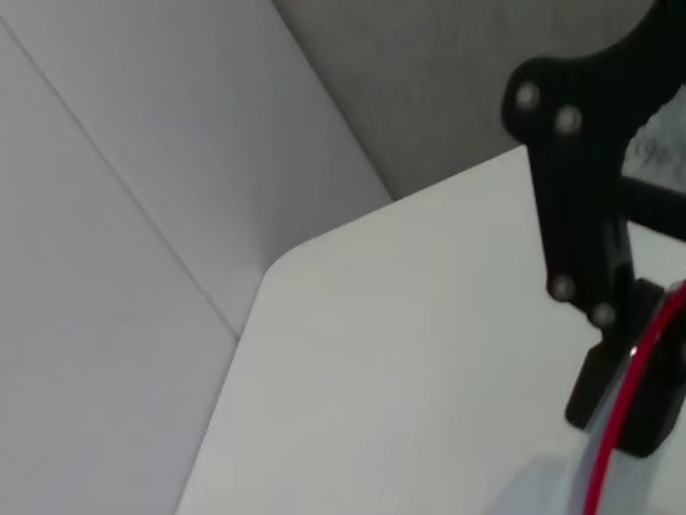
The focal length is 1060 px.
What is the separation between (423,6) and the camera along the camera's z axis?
2.548ft

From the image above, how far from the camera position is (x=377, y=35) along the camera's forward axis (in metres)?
0.800

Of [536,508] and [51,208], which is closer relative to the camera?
[536,508]

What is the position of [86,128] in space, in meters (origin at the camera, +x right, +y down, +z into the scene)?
(-0.137, -0.069, 0.565)

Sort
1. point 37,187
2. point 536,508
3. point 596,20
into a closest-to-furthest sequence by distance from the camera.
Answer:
point 536,508 < point 37,187 < point 596,20

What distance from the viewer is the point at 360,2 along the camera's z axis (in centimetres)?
78.3

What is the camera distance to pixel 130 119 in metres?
0.600

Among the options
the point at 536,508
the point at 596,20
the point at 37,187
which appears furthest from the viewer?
the point at 596,20

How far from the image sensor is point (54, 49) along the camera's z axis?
554mm

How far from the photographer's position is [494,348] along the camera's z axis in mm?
485

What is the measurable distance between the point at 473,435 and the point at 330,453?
8.1 centimetres

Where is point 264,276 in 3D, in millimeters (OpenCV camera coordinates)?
(-52, 13, 702)

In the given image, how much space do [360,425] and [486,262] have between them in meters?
0.114

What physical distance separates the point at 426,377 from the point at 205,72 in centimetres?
28.9

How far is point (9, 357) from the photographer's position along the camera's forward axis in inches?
18.61

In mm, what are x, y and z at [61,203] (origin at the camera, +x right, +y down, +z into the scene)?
(-141, -27, 531)

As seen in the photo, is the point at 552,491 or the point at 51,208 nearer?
the point at 552,491

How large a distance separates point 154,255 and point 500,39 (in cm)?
33.1

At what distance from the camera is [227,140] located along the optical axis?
0.696 m

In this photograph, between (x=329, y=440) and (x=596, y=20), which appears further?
(x=596, y=20)

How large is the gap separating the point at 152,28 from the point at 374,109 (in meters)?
0.247

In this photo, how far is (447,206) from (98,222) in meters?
0.207

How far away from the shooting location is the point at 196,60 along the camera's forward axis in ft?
2.238
